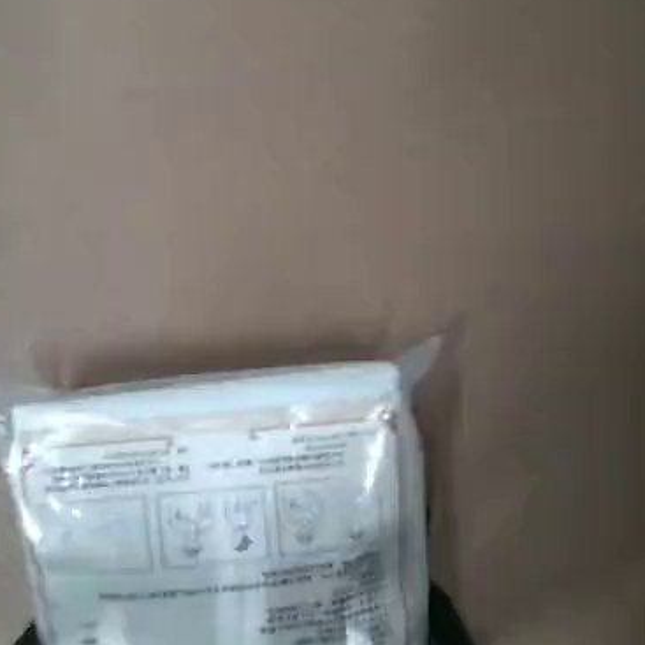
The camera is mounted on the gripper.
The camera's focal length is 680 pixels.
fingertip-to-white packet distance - 1.9 inches
